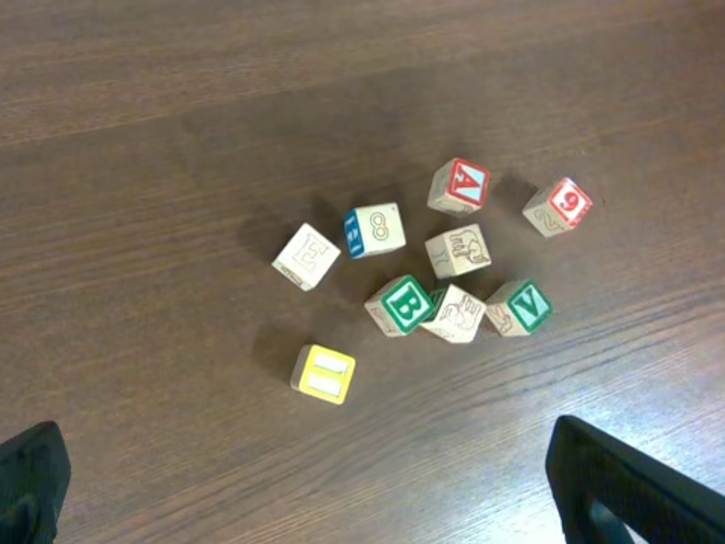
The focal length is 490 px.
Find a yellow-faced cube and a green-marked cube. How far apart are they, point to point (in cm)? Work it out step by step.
Yellow-faced cube: pixel (320, 378), depth ≈ 30.5 cm
Green-marked cube: pixel (397, 307), depth ≈ 32.4 cm
Difference across the image ≈ 6.7 cm
Depth difference = 32.4 - 30.5 = 1.9 cm
Straight-line distance = sqrt(difference across the image^2 + depth difference^2) = sqrt(6.7^2 + 1.9^2) = 7.0 cm
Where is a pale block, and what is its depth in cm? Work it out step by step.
Position in the image: (304, 262)
Opposite edges: (290, 278), (322, 238)
Size in the image = sqrt((322 - 290)^2 + (278 - 238)^2) = 51 px
Actual size ≈ 3.3 cm
Distance from the camera = focal length * actual size / size in the image = 490 * 3.3 / 51 = 31.7 cm
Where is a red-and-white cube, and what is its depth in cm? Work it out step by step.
Position in the image: (556, 209)
Opposite edges: (541, 191), (575, 226)
Size in the image = sqrt((575 - 541)^2 + (226 - 191)^2) = 49 px
Actual size ≈ 3.6 cm
Distance from the camera = focal length * actual size / size in the image = 490 * 3.6 / 49 = 36.0 cm
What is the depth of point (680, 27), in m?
0.473
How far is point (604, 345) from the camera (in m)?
0.392
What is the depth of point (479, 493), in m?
0.348
